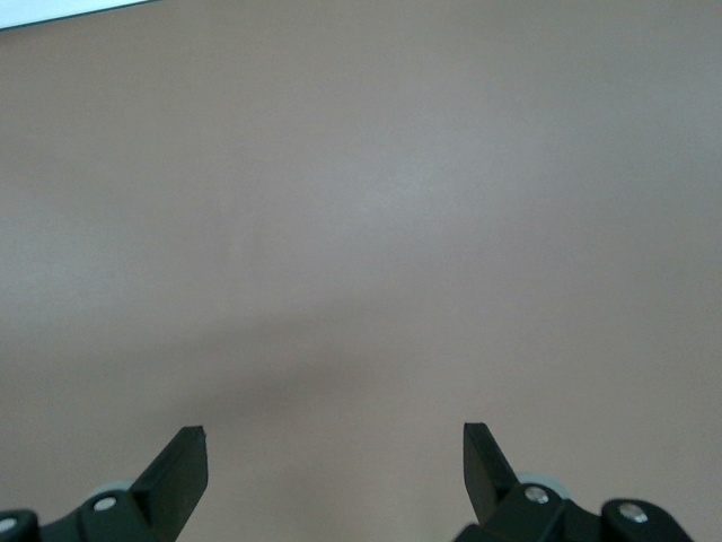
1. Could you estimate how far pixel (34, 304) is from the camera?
Around 0.625 meters
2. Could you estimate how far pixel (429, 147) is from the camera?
Around 0.617 meters
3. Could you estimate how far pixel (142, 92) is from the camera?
Around 0.603 meters
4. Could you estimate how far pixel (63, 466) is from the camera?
Around 0.647 meters
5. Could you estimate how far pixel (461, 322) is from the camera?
Around 0.638 meters
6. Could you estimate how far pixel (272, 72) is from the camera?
Around 0.604 meters
